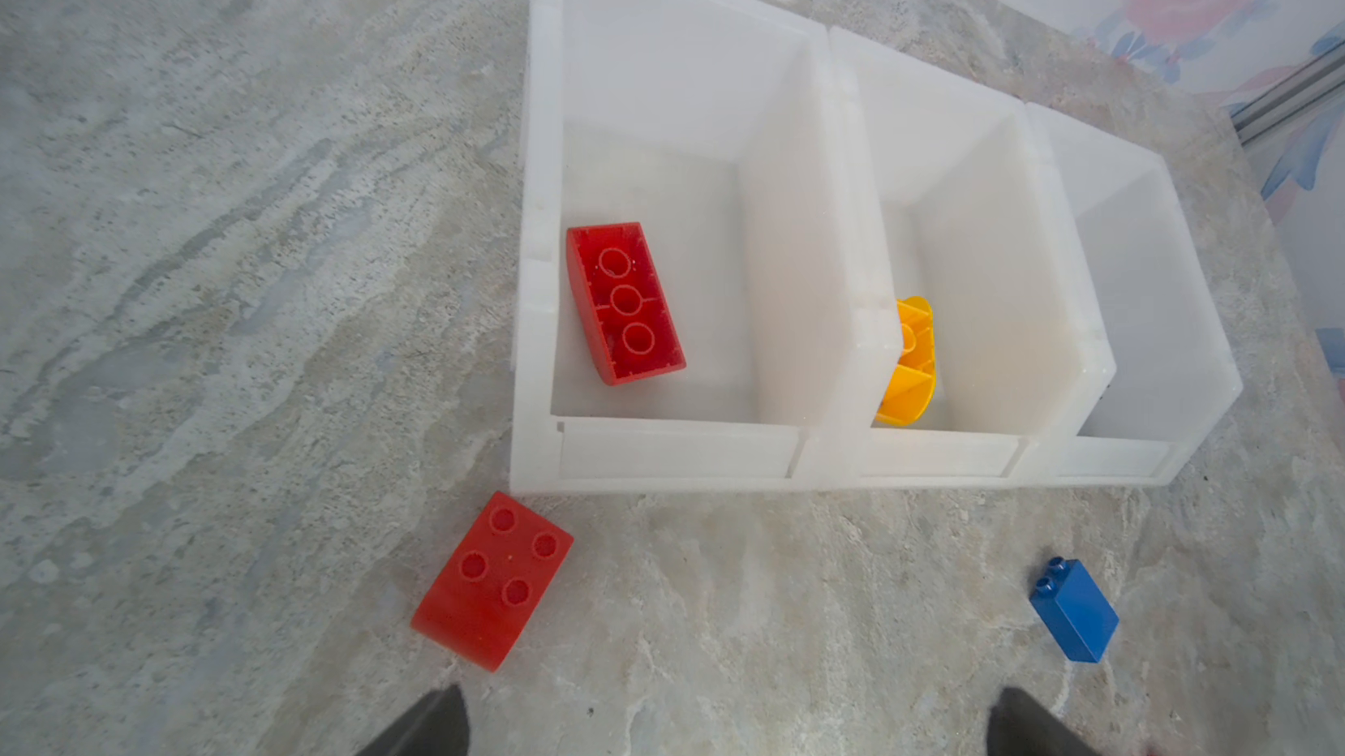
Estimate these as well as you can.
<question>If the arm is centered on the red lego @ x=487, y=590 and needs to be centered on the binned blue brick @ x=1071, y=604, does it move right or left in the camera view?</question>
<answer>right</answer>
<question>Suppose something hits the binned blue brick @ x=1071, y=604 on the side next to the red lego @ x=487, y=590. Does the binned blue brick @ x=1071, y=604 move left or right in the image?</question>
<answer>right</answer>
